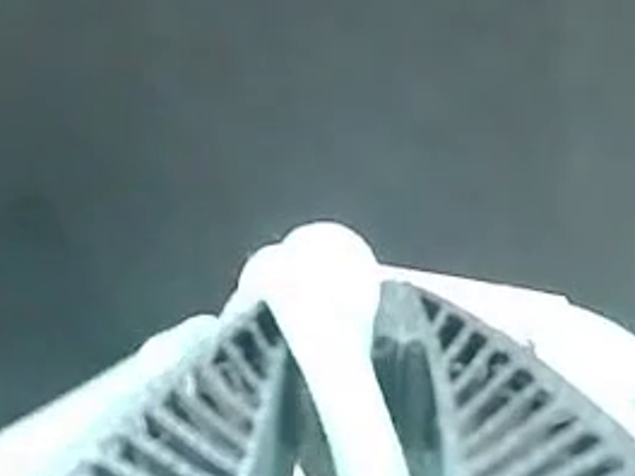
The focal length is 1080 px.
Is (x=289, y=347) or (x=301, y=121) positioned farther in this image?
(x=301, y=121)

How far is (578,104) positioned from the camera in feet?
1.183

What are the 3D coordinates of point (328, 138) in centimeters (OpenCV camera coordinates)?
(0.3, -3.3, 36.3)

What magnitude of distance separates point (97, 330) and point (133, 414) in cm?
25.0

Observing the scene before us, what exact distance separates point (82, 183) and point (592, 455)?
29.1cm

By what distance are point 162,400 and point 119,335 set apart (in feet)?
0.805

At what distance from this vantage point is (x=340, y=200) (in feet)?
1.170

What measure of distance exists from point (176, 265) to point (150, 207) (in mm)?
22

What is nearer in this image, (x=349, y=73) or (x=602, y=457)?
(x=602, y=457)

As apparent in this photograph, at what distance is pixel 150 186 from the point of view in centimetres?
36.3

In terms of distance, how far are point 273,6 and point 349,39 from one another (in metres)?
0.030

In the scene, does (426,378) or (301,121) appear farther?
(301,121)

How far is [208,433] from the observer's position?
0.106 m

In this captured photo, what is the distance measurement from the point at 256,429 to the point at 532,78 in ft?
0.913

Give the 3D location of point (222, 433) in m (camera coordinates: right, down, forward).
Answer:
(-0.009, 0.018, 0.106)

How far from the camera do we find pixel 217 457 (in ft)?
0.336

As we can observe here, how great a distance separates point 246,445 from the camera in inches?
4.15

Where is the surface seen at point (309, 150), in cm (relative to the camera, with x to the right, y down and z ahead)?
(-0.3, -2.9, 36.3)

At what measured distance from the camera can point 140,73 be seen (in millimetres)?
376

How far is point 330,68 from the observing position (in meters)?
0.371

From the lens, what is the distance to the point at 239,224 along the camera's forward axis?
35.7cm
